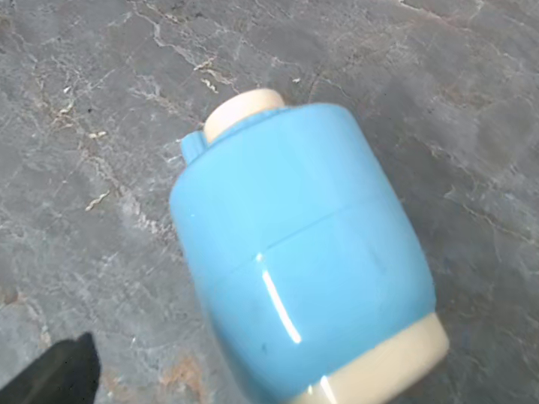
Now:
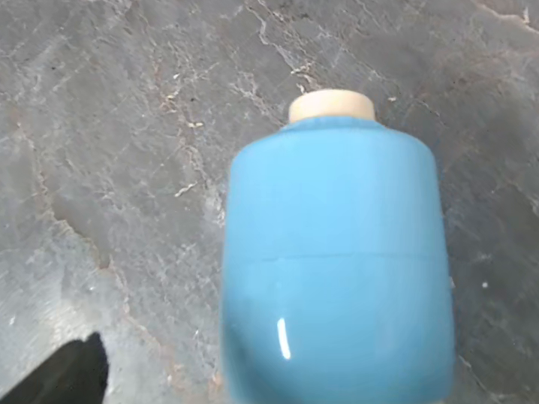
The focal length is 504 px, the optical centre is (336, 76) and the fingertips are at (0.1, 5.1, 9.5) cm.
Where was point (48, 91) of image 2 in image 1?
out of view
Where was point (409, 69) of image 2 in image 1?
[308, 52]
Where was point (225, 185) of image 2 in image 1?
[152, 188]
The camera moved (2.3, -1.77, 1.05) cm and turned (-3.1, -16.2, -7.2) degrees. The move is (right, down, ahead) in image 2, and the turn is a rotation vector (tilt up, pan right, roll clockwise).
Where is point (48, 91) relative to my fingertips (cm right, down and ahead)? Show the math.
Match in image 1: out of view, so can't triangulate
Estimated depth: about 23.9 cm
Right of the camera = (x - centre x) * depth / focal length = (48 - 336) * 23.9 / 504 = -13.7 cm
Down from the camera = (y - centre y) * depth / focal length = (91 - 76) * 23.9 / 504 = 0.7 cm
From the fingertips = (right, down, depth) - fingertips = (-13.7, 0.7, 23.9) - (0.1, 5.1, 9.5) = (-13.8, -4.4, 14.4) cm
Would the fingertips close on that exact spot? no
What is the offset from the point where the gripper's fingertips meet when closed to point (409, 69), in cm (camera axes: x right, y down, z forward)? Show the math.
Match in image 1: (308, 52)
Lens distortion: small
Corrected for the turn = (308, 52) rotated by (3.1, 16.2, 7.2) degrees = (458, 29)
Parallax in x = 458 - 409 = 49 px
Pixels from centre = 458 - 336 = 122 px
Depth = (focal length * move right - pixels from centre * move ahead) / parallax = (504 * 2.3 - 122 * 1.05) / 49 = (1159.2 - 128.1) / 49 = 1031.1 / 49 = 21.0 cm
Right of the camera = (x - centre x) * depth / focal length = (409 - 336) * 21.0 / 504 = 3.0 cm
Down from the camera = (y - centre y) * depth / focal length = (69 - 76) * 21.0 / 504 = -0.3 cm
From the fingertips = (right, down, depth) - fingertips = (3.0, -0.3, 21.0) - (0.1, 5.1, 9.5) = (2.9, -5.4, 11.5) cm
Would the fingertips close on that exact spot? no
